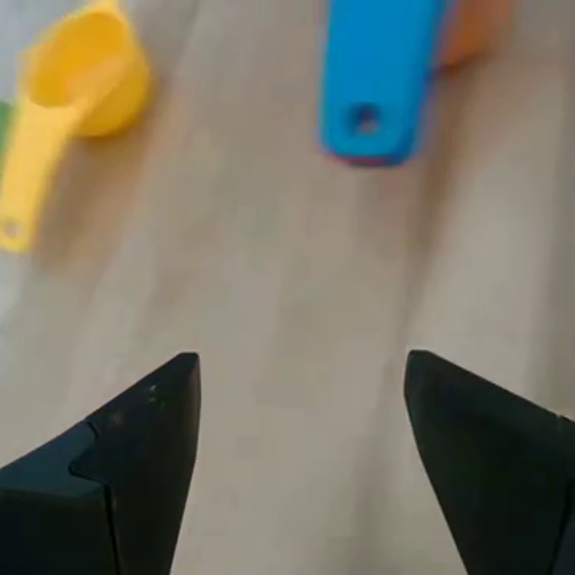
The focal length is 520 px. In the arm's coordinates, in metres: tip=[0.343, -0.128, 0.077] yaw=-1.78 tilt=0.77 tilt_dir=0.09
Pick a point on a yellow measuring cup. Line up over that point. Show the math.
Yellow measuring cup: at (90, 112)
Where the gripper would land: (352, 431)
Error right in the picture ≈ -0.111 m
Error up in the picture ≈ 0.148 m
Picture right, in the arm's axes = (cos(yaw), sin(yaw)) = (cos(-1.78), sin(-1.78)) = (-0.208, -0.978)
Picture up, in the arm's axes = (-sin(yaw), cos(yaw)) = (0.978, -0.208)
Move = error right × picture right + error up × picture up = -0.111 × (-0.208, -0.978) + 0.148 × (0.978, -0.208) = (0.168, 0.078) m
Target = tip + move = (0.343, -0.128) + (0.168, 0.078) = (0.511, -0.050) m
Distance to move = √(0.168² + 0.078²) = 0.185 m
Lined up already (within 0.02 m)? 0.185 ≥ 0.02, so no
